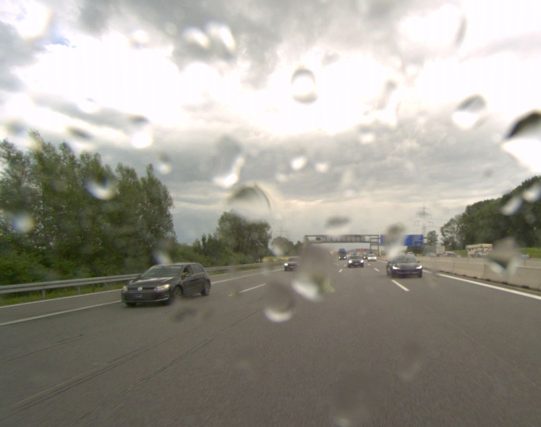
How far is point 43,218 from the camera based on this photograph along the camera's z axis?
24.0 m

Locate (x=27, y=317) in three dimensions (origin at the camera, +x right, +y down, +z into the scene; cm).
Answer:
(-731, 337, 1295)

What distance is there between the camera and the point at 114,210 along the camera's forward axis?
2787 centimetres

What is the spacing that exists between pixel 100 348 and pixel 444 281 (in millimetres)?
16044

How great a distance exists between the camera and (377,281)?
19.7 metres

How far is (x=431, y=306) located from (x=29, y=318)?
12209mm

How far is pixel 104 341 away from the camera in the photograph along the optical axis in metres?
8.33

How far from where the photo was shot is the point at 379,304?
35.5 feet

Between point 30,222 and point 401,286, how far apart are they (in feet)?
73.4

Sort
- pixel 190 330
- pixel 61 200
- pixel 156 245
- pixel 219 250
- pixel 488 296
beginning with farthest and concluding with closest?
pixel 219 250
pixel 156 245
pixel 61 200
pixel 488 296
pixel 190 330

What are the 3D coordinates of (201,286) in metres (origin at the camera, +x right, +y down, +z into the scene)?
(-2.56, 2.99, 15.17)

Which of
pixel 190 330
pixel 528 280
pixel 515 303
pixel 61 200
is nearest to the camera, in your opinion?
pixel 190 330

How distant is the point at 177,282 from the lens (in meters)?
13.5

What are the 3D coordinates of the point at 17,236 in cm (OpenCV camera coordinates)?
(-1313, 151, 2306)

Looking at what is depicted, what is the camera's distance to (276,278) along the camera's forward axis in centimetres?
2621

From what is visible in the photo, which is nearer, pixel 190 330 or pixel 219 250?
pixel 190 330

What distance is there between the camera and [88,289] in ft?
75.6

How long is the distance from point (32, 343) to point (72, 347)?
1.25m

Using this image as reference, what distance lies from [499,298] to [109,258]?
2429cm

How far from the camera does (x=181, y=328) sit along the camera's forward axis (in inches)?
357

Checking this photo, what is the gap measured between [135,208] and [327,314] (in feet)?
73.3

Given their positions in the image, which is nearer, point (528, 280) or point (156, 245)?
point (528, 280)
